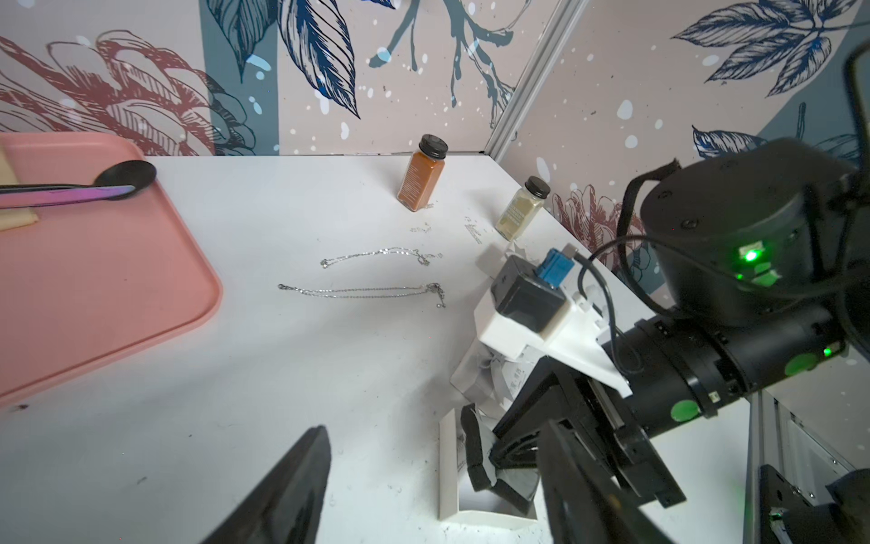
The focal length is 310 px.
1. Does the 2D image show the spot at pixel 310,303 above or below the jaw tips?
The spot at pixel 310,303 appears above the jaw tips in the 2D image.
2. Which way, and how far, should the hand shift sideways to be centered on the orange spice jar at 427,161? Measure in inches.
It's 0.3 inches left.
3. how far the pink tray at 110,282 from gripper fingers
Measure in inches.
The gap is 12.4 inches.
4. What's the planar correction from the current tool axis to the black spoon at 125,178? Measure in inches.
Move 12.3 inches left and 0.9 inches up.
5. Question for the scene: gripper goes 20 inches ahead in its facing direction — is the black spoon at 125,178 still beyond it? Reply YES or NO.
NO.
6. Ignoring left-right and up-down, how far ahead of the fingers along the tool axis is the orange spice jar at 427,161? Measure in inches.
15.8 inches or so.
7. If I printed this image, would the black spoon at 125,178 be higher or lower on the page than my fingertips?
The black spoon at 125,178 is higher in the image.
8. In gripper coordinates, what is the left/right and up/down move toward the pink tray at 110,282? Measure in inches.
You'd move 10.6 inches left and 1.5 inches down.
